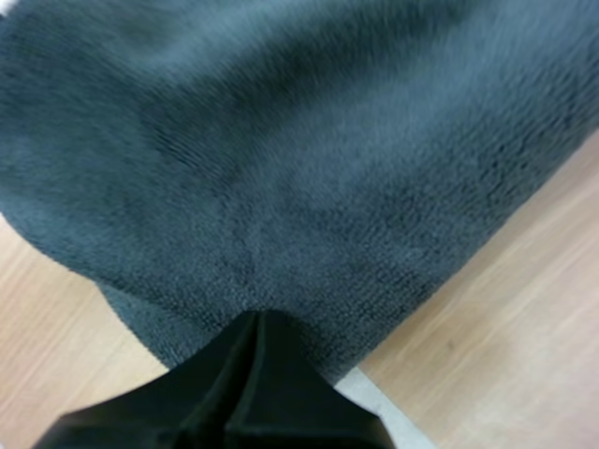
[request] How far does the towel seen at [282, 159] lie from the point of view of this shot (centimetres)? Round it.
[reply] Maybe 12 centimetres.
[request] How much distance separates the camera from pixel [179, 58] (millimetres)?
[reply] It's 117 millimetres away.
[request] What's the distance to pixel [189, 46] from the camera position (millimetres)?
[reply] 118 millimetres, roughly.
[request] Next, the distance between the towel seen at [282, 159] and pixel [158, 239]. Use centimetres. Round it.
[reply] About 5 centimetres apart.
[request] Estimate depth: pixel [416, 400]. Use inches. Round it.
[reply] Roughly 5 inches.
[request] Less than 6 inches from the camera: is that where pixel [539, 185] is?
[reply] Yes.
